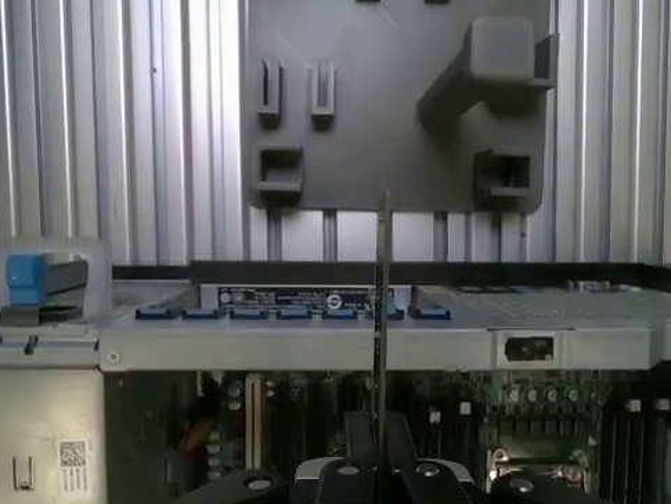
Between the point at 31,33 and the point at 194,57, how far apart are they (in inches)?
4.40

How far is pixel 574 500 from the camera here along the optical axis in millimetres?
95

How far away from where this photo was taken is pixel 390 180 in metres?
0.381

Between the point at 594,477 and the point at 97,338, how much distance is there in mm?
344

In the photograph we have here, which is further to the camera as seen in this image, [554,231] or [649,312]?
[554,231]

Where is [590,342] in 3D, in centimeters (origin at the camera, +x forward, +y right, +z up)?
(22.0, 10.4, -3.7)

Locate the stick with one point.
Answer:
[382, 323]

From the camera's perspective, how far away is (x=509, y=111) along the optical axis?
37.8cm

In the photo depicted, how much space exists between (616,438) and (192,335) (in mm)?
316

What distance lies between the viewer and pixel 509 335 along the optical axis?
0.219 m

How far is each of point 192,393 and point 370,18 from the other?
279 mm

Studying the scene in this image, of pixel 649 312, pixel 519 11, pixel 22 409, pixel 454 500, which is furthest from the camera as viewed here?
pixel 519 11

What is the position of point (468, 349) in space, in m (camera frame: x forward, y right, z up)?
(0.218, 0.053, -0.039)

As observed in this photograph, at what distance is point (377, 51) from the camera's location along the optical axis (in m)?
0.373

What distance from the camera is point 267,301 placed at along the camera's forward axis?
368 mm

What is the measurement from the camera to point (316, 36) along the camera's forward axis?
1.216 feet

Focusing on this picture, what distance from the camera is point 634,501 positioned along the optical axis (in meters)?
0.379

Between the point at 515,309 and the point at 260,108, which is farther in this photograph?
the point at 260,108
